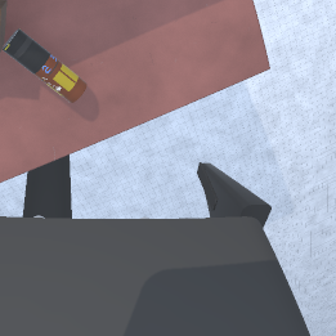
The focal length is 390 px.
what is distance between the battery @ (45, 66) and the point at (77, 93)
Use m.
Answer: Roughly 0.033 meters.
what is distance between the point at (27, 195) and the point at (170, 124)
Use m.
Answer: Roughly 0.801 meters.
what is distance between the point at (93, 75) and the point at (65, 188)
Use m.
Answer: Roughly 0.433 meters.
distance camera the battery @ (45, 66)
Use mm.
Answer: It's roughly 271 millimeters from the lens.
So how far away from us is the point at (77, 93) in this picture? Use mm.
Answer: The point at (77, 93) sits about 290 millimeters away.
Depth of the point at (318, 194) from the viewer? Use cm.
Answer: Depth: 184.3 centimeters.
